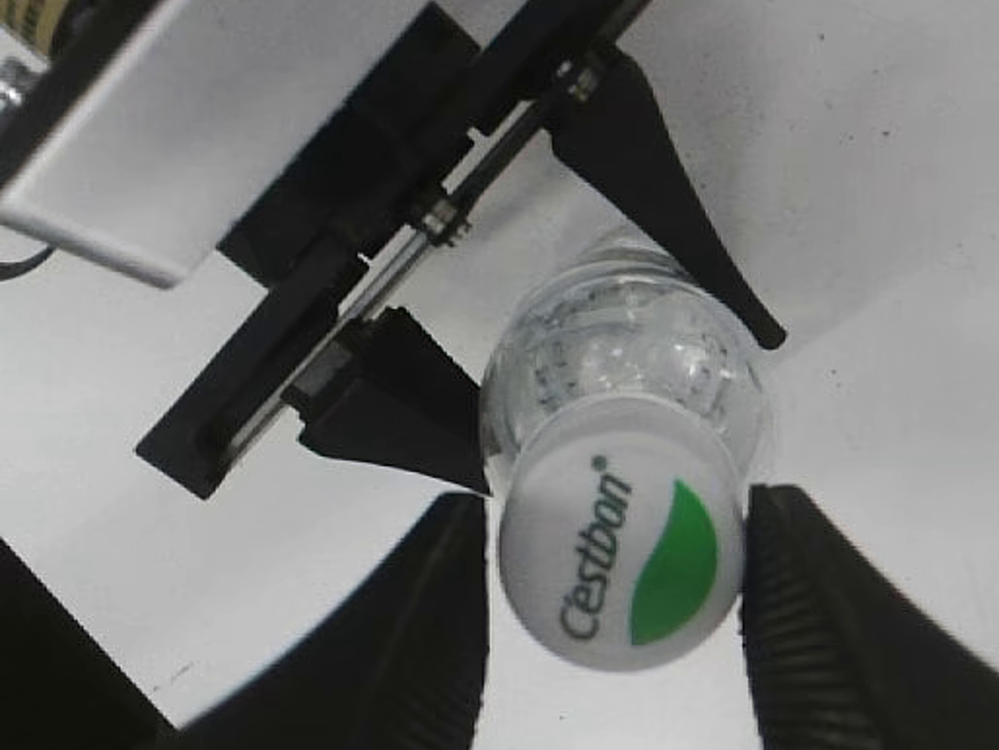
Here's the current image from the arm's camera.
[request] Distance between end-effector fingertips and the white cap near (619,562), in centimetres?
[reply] 1.0 centimetres
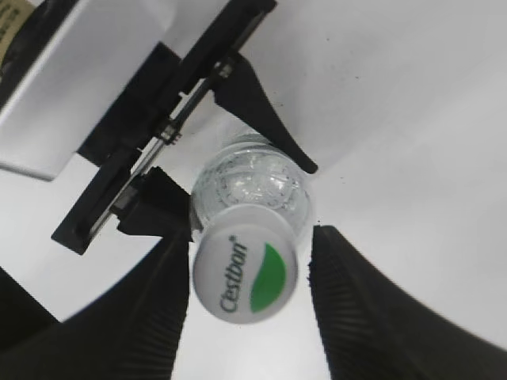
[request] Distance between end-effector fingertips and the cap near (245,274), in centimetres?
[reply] 1.5 centimetres
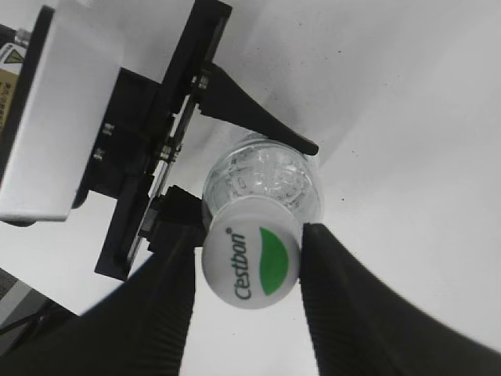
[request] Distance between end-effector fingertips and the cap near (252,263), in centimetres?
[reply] 0.8 centimetres
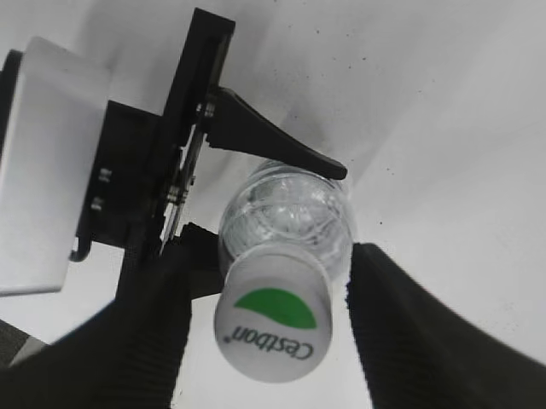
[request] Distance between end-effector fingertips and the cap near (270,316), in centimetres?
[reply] 1.8 centimetres
